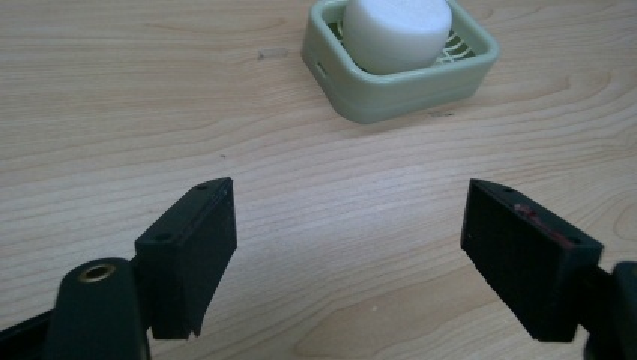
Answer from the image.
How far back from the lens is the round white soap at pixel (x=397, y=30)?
18.3 cm.
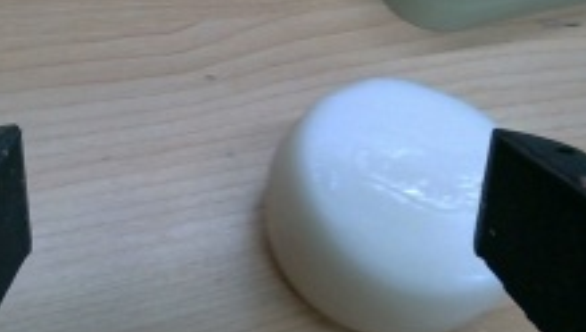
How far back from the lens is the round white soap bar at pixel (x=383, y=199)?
14.0 cm.
